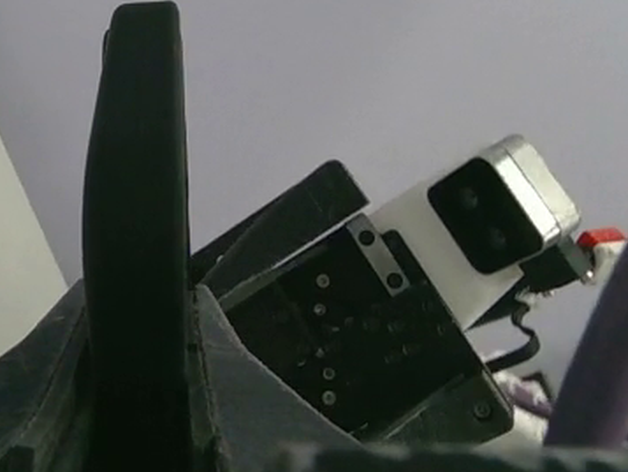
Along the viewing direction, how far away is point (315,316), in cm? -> The depth is 30.8 centimeters.
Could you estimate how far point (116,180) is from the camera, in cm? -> Somewhere near 8.6 centimeters.
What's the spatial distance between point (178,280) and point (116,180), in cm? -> Best guess: 1.4 centimeters.
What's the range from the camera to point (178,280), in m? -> About 0.089 meters.
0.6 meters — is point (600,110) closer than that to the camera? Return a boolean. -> False
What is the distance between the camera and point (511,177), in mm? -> Around 292 millimeters.
